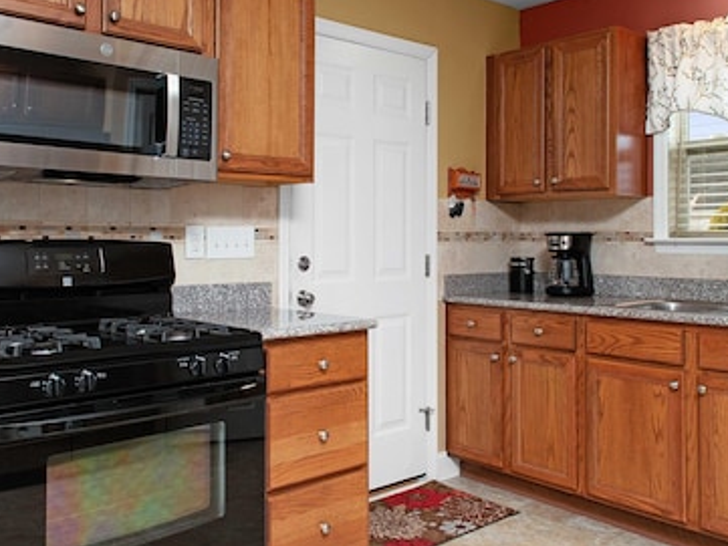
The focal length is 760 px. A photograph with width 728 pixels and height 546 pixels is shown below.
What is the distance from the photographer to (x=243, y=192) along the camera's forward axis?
297 cm

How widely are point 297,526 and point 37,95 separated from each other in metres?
1.52

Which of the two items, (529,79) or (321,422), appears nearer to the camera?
(321,422)

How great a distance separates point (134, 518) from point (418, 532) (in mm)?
1428

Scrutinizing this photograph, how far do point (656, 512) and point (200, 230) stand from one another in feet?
6.77

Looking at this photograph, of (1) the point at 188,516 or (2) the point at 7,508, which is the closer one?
(2) the point at 7,508

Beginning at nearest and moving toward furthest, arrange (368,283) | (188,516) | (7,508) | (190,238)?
(7,508), (188,516), (190,238), (368,283)

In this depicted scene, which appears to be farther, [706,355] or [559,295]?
[559,295]

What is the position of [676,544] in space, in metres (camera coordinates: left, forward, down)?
(-1.21, 3.03, 1.05)

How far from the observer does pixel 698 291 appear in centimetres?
344

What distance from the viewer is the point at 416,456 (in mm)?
3737

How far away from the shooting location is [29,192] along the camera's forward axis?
242 centimetres

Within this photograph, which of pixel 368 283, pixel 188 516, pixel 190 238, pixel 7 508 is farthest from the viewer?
pixel 368 283

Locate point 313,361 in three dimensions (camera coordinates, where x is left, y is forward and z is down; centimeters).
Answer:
(16, 247, 28)

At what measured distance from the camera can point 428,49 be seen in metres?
3.66

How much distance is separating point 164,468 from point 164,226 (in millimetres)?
977

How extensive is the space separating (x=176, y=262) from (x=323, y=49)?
45.6 inches

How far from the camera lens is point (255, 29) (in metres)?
2.58

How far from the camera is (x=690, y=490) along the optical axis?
2.92 metres

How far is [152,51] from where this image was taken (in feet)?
7.51

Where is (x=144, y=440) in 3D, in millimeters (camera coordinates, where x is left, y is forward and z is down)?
(576, 2012, 436)

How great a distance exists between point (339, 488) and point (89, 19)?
1.68m

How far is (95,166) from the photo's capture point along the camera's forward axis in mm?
2203
